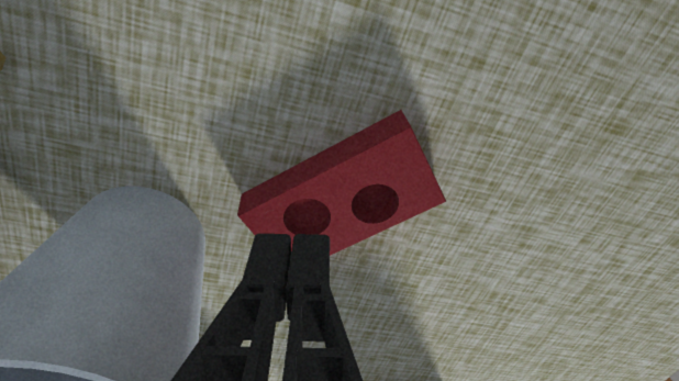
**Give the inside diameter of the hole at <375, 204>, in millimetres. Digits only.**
21

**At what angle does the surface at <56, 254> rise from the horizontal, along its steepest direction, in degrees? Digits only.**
83

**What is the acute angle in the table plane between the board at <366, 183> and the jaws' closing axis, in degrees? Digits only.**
30

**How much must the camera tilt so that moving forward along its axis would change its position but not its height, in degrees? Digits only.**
57

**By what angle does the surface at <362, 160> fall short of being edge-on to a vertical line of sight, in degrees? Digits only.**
90

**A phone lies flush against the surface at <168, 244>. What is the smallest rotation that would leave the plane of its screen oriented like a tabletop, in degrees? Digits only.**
82

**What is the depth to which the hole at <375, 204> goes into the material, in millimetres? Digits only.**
10

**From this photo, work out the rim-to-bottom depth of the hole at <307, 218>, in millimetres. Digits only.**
7

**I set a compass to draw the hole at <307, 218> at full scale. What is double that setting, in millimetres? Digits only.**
21

